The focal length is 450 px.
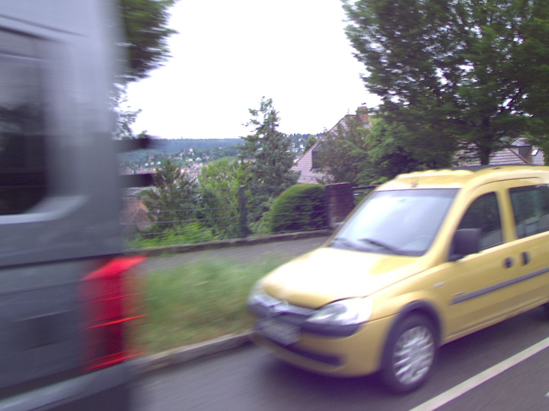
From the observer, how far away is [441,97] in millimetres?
8453

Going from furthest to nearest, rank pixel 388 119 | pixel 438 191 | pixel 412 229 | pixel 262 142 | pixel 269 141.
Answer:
pixel 262 142, pixel 269 141, pixel 388 119, pixel 412 229, pixel 438 191

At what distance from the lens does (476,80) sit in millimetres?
7244

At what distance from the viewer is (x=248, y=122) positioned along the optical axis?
2962 cm

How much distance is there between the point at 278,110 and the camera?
30.4 meters

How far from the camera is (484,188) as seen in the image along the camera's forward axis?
4076mm

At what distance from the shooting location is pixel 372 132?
14254mm

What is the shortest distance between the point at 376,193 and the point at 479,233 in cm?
118

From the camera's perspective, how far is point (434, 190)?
426cm

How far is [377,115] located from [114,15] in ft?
24.7

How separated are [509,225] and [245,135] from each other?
26403mm

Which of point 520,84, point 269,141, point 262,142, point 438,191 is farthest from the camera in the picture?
point 262,142

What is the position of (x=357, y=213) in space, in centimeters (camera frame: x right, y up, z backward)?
(93, -8, -486)

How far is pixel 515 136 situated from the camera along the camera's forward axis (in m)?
8.08

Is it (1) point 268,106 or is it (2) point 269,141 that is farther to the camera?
(1) point 268,106

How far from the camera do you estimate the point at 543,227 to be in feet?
15.2

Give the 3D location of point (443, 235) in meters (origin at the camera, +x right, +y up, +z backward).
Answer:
(2.27, -0.39, -5.79)

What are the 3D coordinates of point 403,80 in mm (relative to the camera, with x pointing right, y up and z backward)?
(2378, 2216, -7895)

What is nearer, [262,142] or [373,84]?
[373,84]

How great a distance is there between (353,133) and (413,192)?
18015mm

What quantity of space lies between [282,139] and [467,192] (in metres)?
25.6

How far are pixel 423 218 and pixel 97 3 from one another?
4.21 metres

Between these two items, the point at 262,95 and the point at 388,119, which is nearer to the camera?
the point at 388,119
